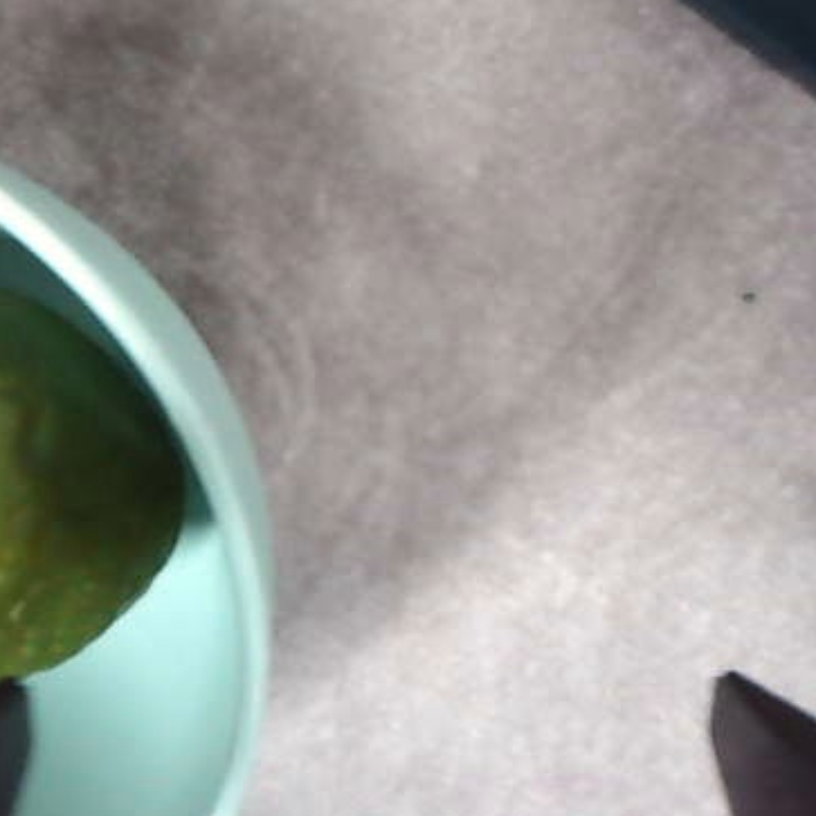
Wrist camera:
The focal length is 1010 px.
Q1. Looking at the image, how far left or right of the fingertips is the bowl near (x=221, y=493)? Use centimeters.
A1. left: 1.6

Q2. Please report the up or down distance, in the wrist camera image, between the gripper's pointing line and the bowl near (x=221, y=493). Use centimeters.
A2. up: 3.3

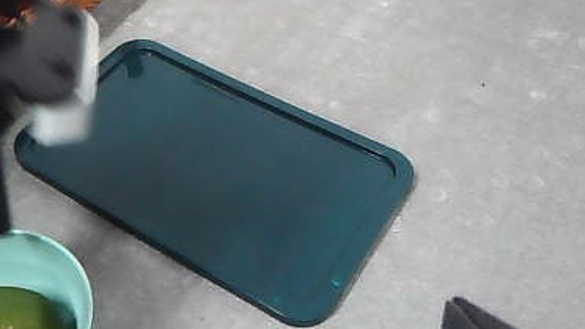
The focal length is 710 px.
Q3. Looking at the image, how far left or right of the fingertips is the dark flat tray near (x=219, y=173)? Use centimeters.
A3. right: 1.3

